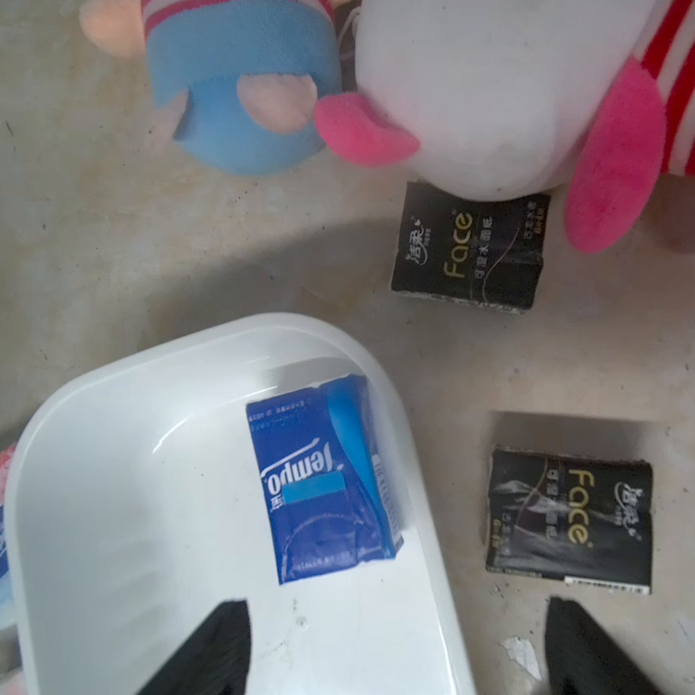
Input: To bring the blue packet at <326, 493> to the black packet at <467, 255>, should the robot move it toward the left or the right side of the image?
Output: right
Input: vertically in the picture, does the blue packet at <326, 493> go down or up to reach the black packet at <467, 255>?
Output: up
